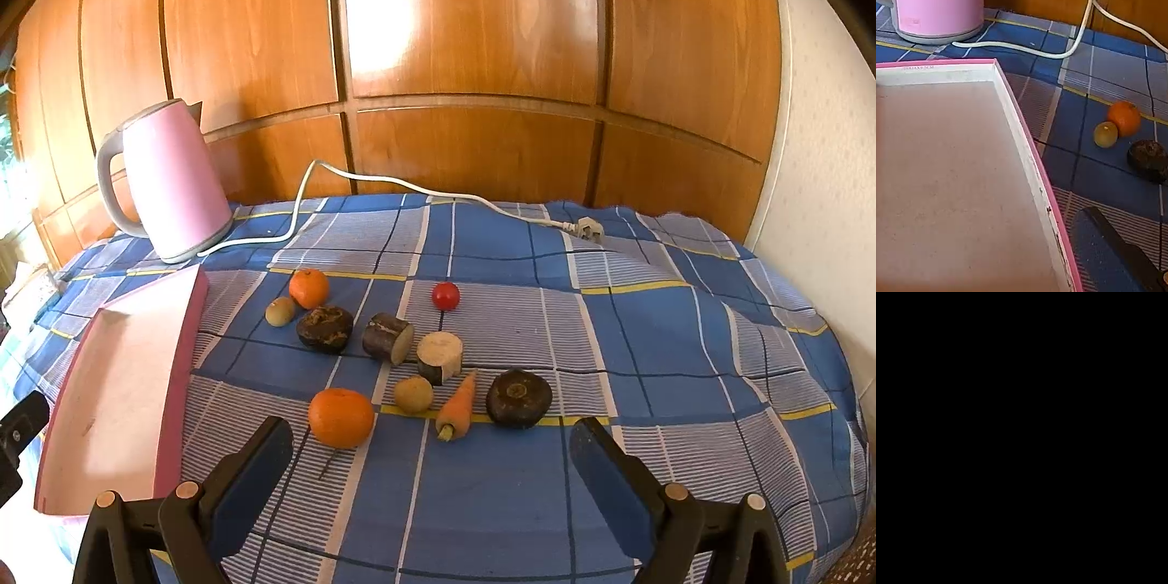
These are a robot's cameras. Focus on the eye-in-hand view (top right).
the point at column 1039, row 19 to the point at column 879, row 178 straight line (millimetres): 420
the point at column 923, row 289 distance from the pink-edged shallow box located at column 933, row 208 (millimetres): 70
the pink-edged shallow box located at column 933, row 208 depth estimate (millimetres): 246
